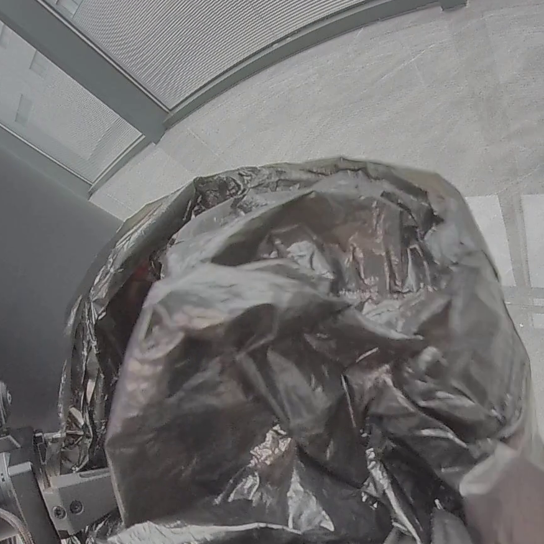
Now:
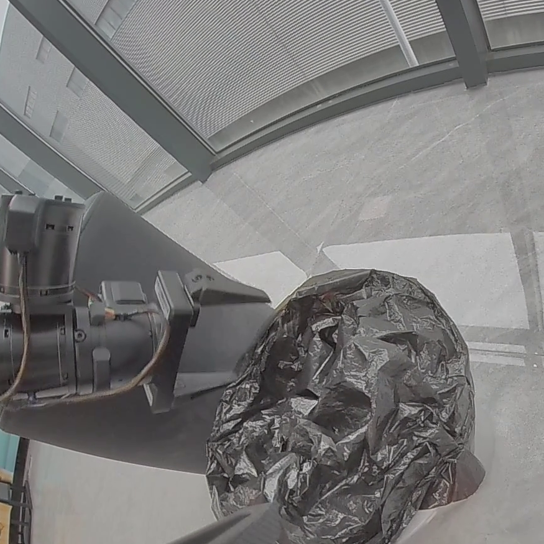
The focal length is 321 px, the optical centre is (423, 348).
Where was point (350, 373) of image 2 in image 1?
moved
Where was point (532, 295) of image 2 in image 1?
[531, 227]
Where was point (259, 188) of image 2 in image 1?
[208, 138]
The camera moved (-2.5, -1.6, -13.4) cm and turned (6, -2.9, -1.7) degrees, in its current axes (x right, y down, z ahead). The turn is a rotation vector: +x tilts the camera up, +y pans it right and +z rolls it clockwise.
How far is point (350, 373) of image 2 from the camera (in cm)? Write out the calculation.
Same point in image 1: it moved, so can't triangulate
Depth by eye ≈ 19.1 cm
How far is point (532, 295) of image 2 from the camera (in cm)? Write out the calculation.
Same point in image 1: (531, 227)
Lens distortion: too large to triangulate
Depth by eye ≈ 48.5 cm
